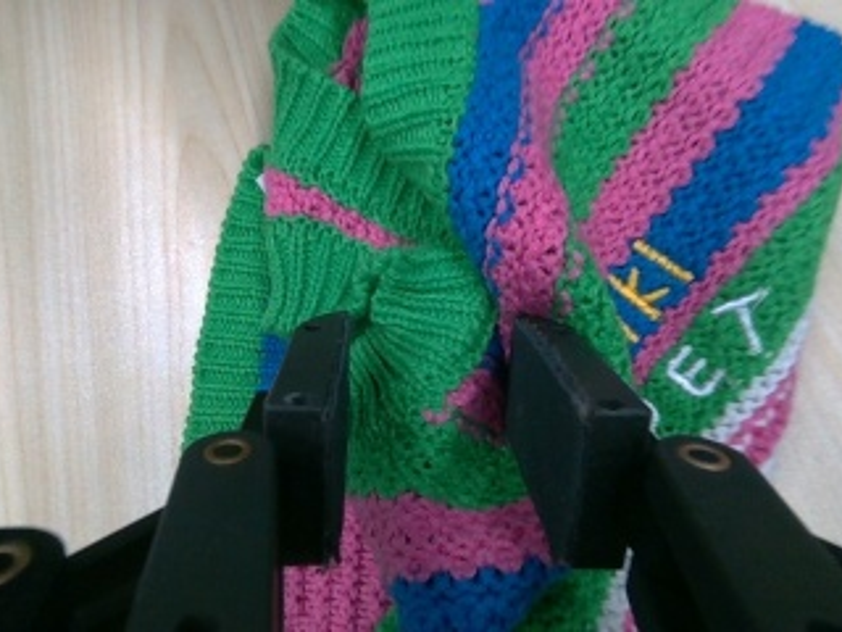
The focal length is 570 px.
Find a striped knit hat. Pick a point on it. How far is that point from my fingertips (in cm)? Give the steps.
Where the fingertips would meet: pixel (418, 349), depth ~ 11.2 cm
Striped knit hat: pixel (490, 111), depth ~ 10.5 cm
Ahead = object depth - fingertip depth = 10.5 - 11.2 = -0.7 cm
Right of the fingertips ~ 1.3 cm
Down from the fingertips ~ -4.4 cm
Total distance = sqrt(ahead**2 + right**2 + down**2) = sqrt((-0.7)**2 + 1.3**2 + (-4.4)**2) = 4.6 cm
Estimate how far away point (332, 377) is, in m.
0.076
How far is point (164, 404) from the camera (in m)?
0.137
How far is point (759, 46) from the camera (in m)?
0.115
